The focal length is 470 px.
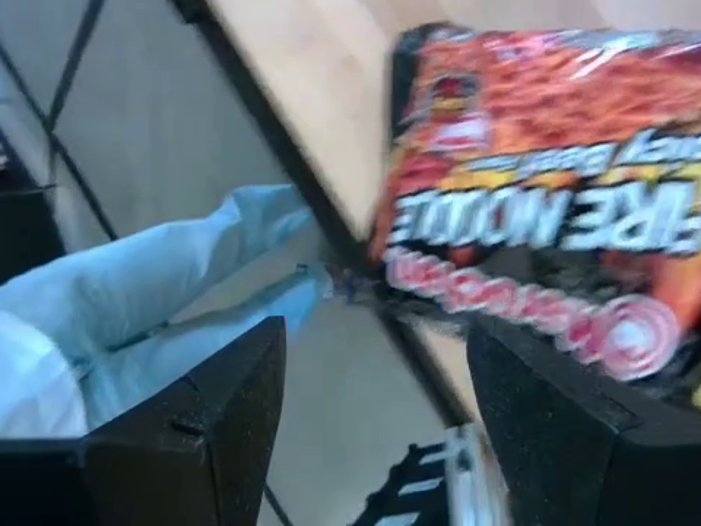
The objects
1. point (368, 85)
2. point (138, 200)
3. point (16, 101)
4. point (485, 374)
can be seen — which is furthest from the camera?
point (16, 101)

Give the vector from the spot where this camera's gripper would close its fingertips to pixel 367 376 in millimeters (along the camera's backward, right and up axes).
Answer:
(-1327, 42, -322)

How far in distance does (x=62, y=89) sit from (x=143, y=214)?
2.124 ft

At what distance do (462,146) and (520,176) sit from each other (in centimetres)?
2.5

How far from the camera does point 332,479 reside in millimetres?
1705

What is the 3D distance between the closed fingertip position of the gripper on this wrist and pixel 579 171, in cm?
7.7

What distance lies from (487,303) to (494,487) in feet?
0.411

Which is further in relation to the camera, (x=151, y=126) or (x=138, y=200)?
(x=138, y=200)

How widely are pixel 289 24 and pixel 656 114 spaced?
17.6 centimetres

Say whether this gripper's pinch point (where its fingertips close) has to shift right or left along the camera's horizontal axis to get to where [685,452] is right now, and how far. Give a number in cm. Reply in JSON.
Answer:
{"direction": "right", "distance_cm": 2.6}

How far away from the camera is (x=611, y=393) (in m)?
0.069

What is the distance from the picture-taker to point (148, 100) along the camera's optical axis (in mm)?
1632

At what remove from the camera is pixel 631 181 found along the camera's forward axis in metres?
0.129

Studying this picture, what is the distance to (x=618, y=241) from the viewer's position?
0.132 meters

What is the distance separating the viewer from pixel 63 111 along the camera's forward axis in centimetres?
197.3

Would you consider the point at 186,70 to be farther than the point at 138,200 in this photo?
No

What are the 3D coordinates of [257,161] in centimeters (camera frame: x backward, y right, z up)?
(-142.6, -27.9, 30.6)

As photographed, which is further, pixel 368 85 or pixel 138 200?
pixel 138 200

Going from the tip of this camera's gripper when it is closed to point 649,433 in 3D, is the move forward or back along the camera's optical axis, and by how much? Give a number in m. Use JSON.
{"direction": "back", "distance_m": 0.051}

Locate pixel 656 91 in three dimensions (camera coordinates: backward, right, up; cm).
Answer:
(-12.6, 8.1, 4.5)

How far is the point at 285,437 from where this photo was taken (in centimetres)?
178.3

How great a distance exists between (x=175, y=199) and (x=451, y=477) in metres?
1.658

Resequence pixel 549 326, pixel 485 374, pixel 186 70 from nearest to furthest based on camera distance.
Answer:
pixel 485 374 → pixel 549 326 → pixel 186 70

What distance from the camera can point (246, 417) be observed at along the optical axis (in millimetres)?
75

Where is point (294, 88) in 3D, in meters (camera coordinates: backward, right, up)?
(-0.247, -0.029, 0.091)

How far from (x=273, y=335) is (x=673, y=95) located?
0.119 m

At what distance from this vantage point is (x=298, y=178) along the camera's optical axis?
264 mm
